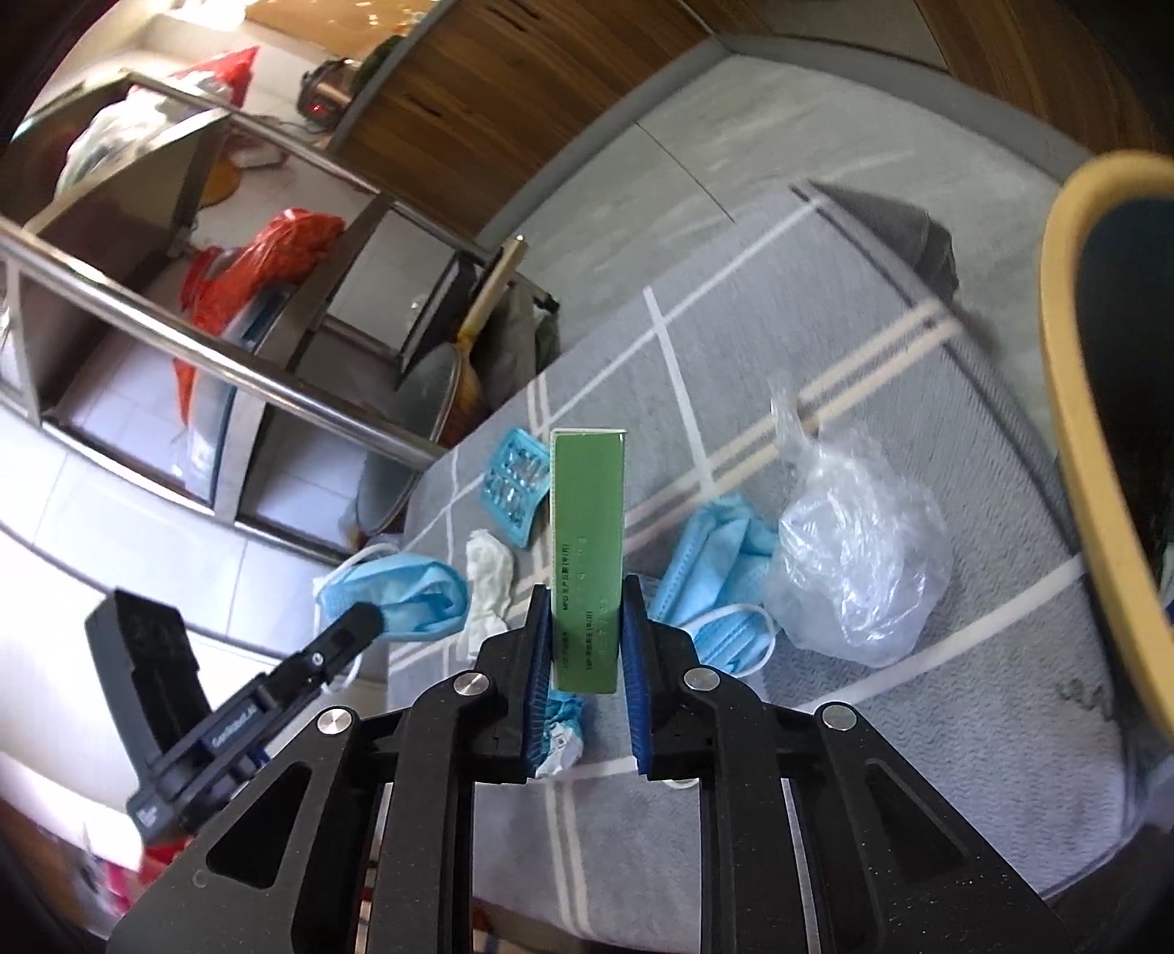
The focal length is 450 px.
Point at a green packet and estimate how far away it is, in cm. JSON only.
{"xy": [585, 459], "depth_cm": 10.3}
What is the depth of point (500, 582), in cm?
29.8
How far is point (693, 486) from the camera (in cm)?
22.2
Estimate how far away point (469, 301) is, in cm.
75.0
